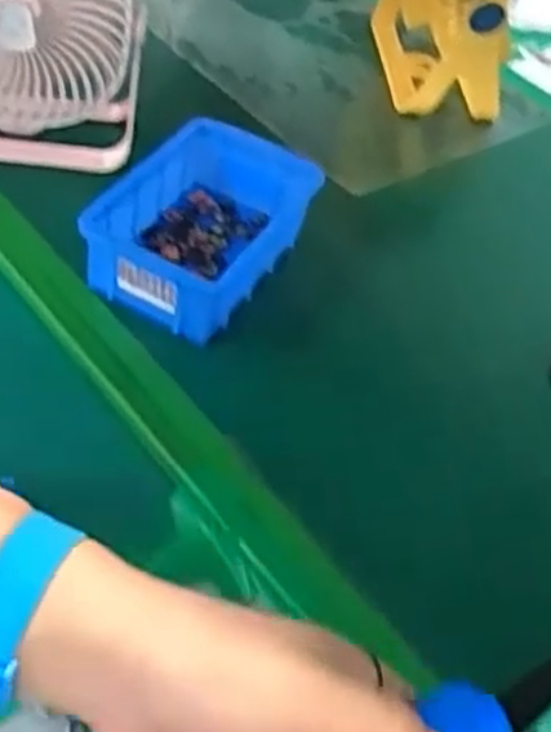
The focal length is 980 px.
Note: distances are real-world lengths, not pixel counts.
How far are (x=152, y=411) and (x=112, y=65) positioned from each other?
0.240m

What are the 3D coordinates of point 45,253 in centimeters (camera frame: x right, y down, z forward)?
(-14.4, -7.1, 59.9)

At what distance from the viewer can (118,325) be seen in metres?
0.575

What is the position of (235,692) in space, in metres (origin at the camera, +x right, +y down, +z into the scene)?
(-0.013, 0.102, 0.318)

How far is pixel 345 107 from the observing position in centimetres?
77.6

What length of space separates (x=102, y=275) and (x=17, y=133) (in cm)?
16.0

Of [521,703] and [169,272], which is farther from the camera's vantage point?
[169,272]

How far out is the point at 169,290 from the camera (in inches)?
21.63

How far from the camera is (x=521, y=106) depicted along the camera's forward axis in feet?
2.592

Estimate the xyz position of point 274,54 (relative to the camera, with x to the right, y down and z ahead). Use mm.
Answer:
(-1, -259, 798)

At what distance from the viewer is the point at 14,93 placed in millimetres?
645

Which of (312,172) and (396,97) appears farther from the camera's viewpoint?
(396,97)

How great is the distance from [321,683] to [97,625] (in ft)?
0.239

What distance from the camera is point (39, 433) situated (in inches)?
23.36

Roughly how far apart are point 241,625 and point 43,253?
33.6 cm

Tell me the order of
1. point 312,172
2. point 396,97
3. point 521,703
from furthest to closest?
point 396,97, point 312,172, point 521,703

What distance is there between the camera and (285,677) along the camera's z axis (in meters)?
0.318

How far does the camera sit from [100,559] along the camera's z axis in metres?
0.337

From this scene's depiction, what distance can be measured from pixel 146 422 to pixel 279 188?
183mm

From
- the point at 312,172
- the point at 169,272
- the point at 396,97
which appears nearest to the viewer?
the point at 169,272

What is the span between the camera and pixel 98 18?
0.601m

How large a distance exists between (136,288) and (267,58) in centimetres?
31.8

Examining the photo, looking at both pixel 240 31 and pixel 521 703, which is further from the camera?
pixel 240 31
